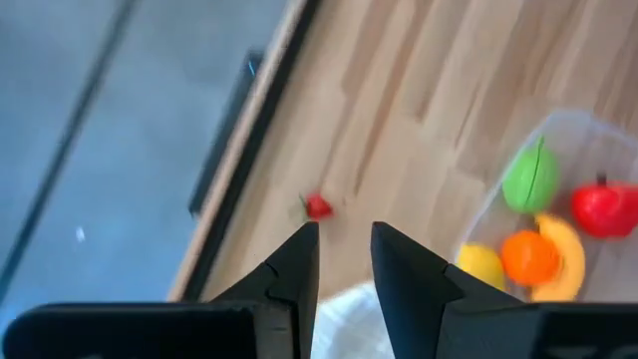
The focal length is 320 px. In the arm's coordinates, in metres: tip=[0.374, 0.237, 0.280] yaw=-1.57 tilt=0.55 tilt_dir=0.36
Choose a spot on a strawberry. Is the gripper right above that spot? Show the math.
Strawberry: pixel (317, 205)
Going straight down, the gripper lands at: (383, 236)
Offset right in the image ≈ -0.080 m
Offset up in the image ≈ 0.039 m
Image right, in the arm's axes = (cos(yaw), sin(yaw)) = (cos(-1.57), sin(-1.57)) = (0.001, -1.000)
Image up, in the arm's axes = (-sin(yaw), cos(yaw)) = (1.000, 0.001)
Move = offset right · image right + offset up · image up = -0.080 · (0.001, -1.000) + 0.039 · (1.000, 0.001) = (0.039, 0.080) m
Goal = tip + move = (0.374, 0.237) + (0.039, 0.080) = (0.413, 0.317) m
Length of the move = √(0.039² + 0.080²) = 0.089 m
Lined up (within 0.02 m)? 0.089 ≥ 0.02, so no
